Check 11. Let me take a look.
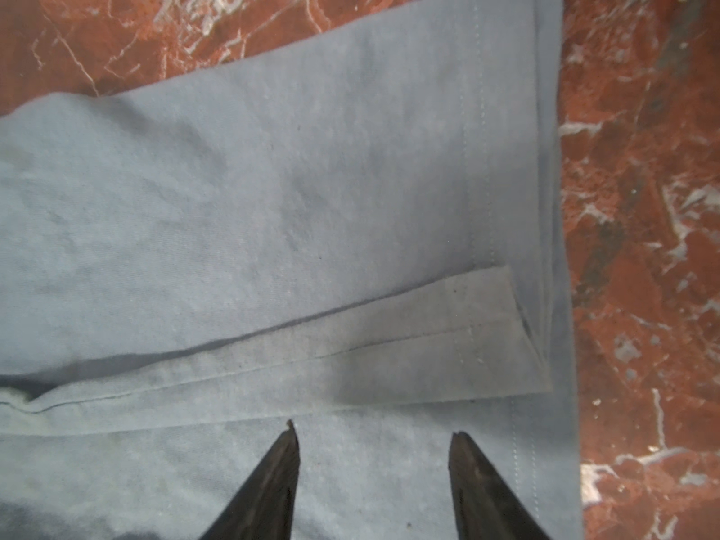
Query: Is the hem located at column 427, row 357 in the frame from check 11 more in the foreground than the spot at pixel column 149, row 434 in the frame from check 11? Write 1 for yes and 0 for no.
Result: 1
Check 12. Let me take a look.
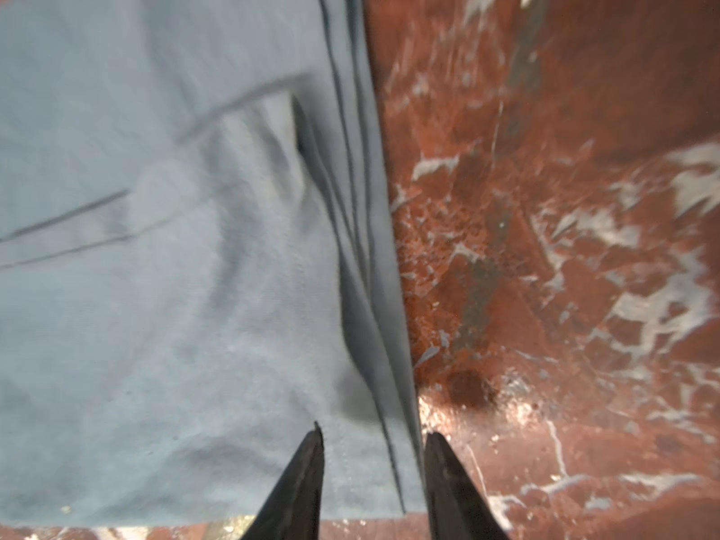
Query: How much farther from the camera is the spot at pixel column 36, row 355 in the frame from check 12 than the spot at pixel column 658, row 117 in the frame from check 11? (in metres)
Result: 0.030 m
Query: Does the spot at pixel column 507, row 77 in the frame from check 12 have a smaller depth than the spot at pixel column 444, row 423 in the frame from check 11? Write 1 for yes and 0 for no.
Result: 1
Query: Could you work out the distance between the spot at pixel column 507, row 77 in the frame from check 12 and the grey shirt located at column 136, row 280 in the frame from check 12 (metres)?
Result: 0.136 m
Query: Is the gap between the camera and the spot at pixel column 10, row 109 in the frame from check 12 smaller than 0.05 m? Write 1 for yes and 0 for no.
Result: 0
